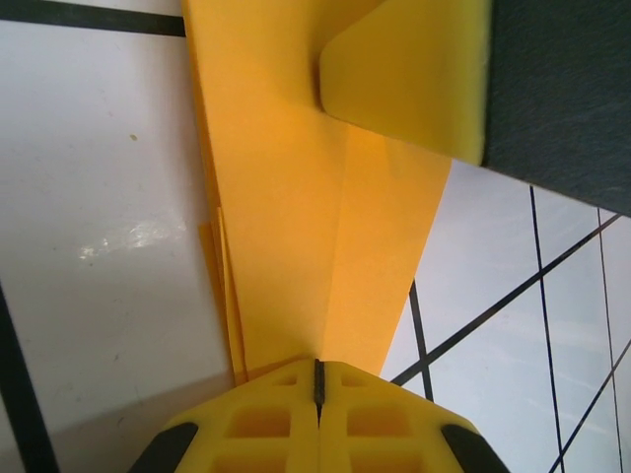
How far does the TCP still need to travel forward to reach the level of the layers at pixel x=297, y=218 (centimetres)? about 1.4 centimetres
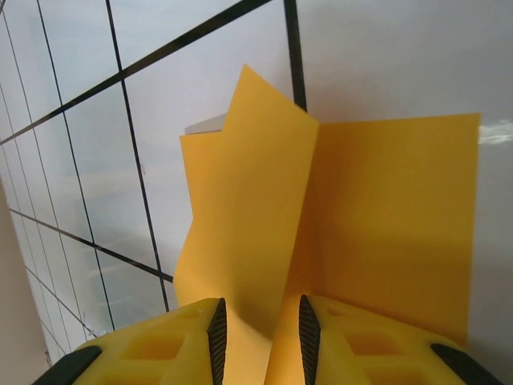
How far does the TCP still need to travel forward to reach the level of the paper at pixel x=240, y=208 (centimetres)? about 1.4 centimetres
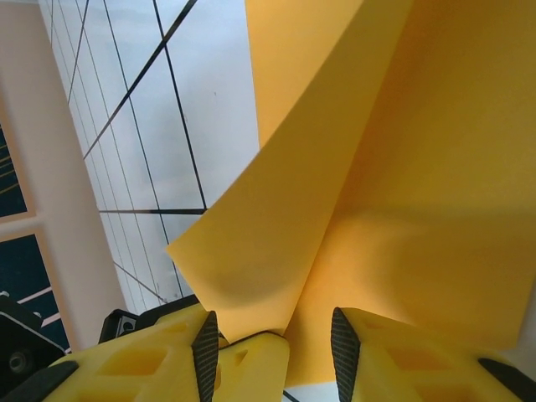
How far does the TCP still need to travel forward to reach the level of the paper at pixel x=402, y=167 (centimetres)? about 1.3 centimetres
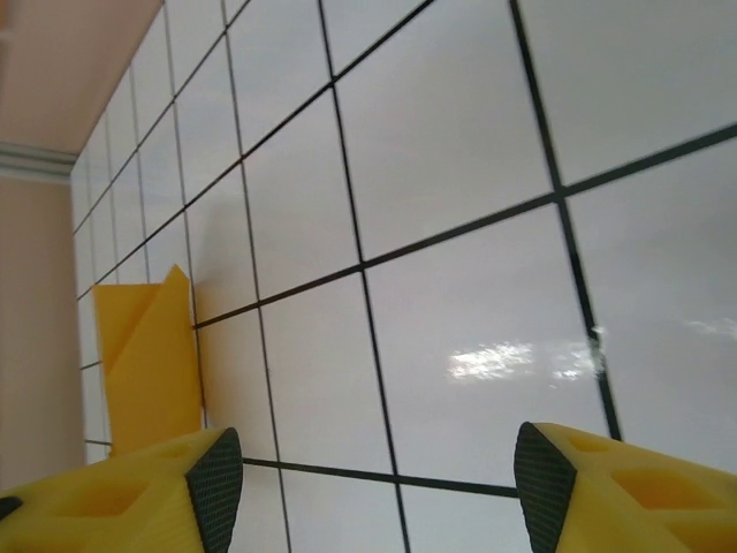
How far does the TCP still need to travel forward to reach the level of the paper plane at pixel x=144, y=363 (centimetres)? about 18.5 centimetres
